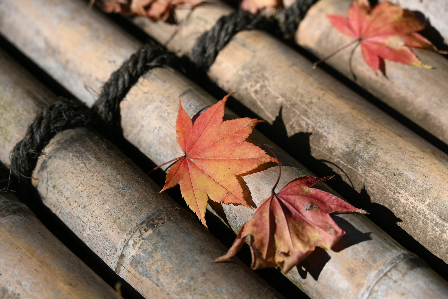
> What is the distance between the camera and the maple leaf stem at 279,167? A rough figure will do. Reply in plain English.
The maple leaf stem at 279,167 lies at roughly 18 centimeters from the camera.
